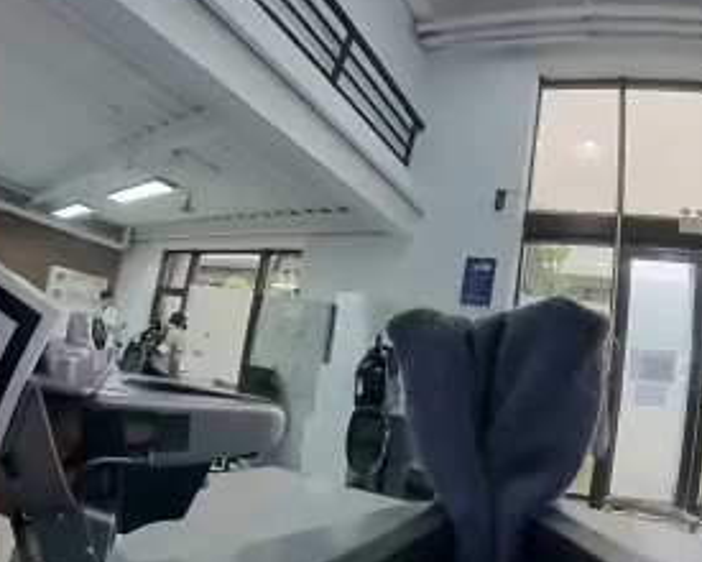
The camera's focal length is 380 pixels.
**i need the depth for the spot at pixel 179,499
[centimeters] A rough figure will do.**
21 cm.

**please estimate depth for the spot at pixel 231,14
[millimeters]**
2043 mm.

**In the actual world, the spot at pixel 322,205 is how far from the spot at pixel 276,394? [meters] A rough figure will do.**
1.98 m.

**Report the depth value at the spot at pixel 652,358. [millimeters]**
2471 mm.

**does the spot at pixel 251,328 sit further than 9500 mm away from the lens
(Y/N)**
N.

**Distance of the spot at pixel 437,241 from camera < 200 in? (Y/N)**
Y.

